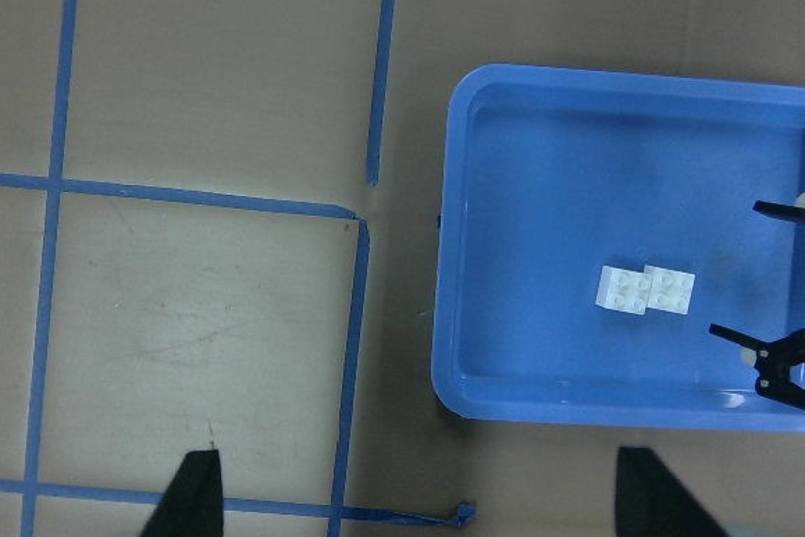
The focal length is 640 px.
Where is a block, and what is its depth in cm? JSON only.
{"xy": [623, 291], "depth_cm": 49.6}
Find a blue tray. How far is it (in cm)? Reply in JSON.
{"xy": [583, 171], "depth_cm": 51.1}
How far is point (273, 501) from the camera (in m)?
0.513
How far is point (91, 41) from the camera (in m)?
0.491
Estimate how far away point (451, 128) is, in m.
0.477
